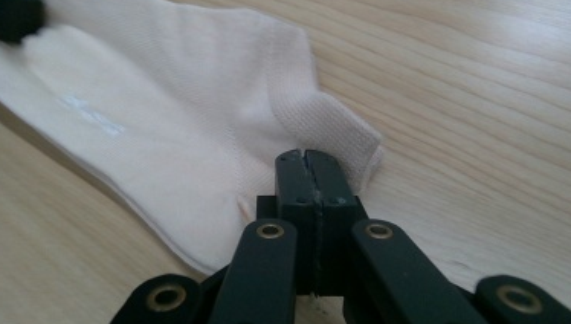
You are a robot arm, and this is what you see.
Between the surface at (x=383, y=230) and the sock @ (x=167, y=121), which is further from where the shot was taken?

the sock @ (x=167, y=121)

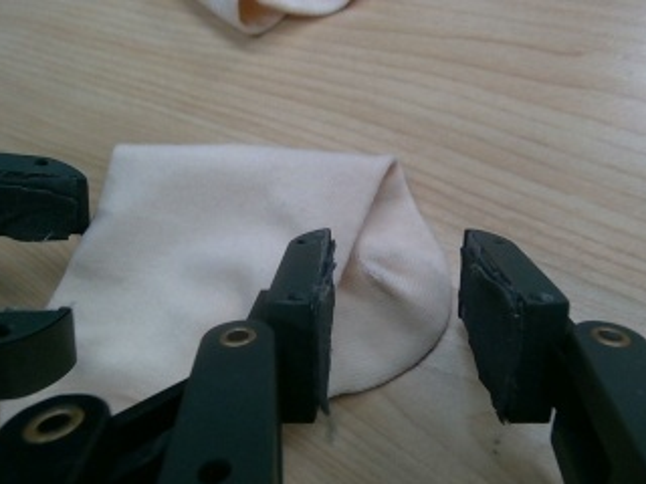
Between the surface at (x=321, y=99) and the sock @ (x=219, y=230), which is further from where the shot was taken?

the surface at (x=321, y=99)

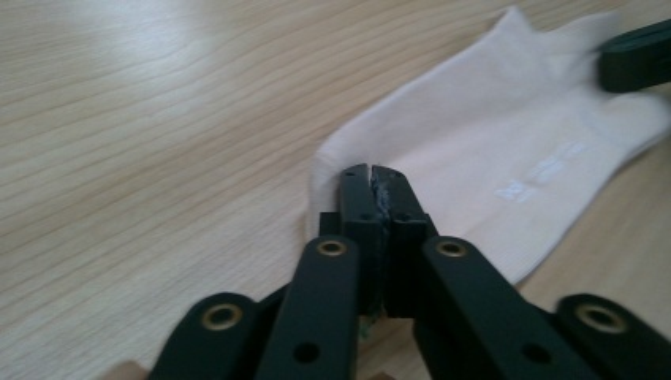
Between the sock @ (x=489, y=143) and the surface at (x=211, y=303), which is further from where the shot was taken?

the sock @ (x=489, y=143)

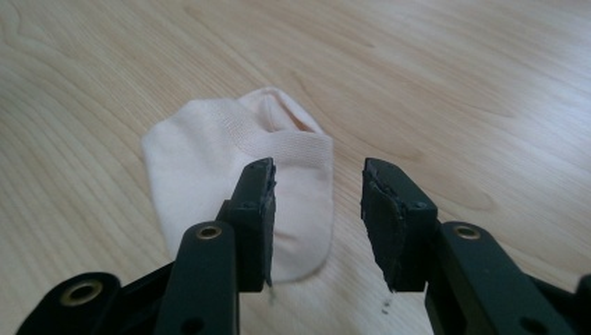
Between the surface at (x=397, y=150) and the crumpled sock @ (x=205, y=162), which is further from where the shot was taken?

the surface at (x=397, y=150)

